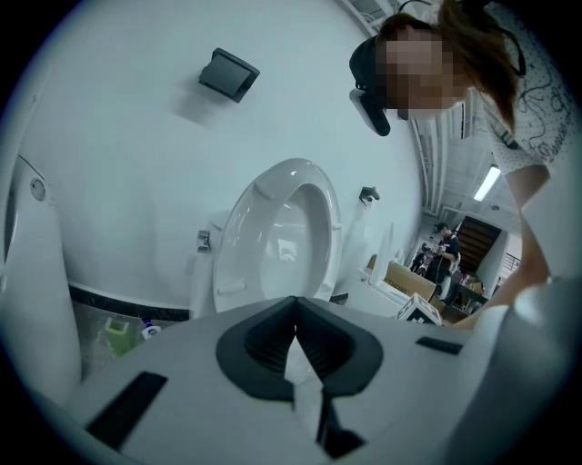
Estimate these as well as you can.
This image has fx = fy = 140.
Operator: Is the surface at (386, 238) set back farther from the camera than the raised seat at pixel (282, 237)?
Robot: yes
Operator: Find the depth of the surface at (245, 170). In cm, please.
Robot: 48 centimetres
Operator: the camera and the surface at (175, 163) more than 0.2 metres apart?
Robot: yes
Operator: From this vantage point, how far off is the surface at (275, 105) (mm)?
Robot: 441 millimetres
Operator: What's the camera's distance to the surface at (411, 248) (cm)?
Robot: 348 centimetres
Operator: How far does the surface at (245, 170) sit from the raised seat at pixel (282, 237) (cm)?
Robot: 32 centimetres
